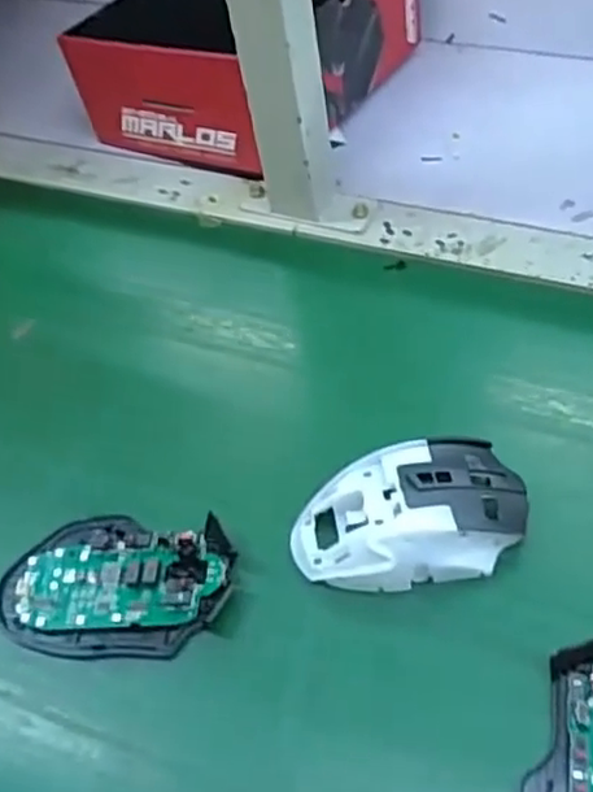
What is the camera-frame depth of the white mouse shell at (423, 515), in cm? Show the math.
Edge pixels: (290, 536), (527, 494)
Physical span across the line of sight ≈ 11.9 cm
Span in pixels = √((527 - 290)² + (536 - 494)²) = 241 px
Focal length ≈ 810 px
Depth = focal length × physical span / span in pixels = 810 × 11.9 / 241 = 40.0 cm
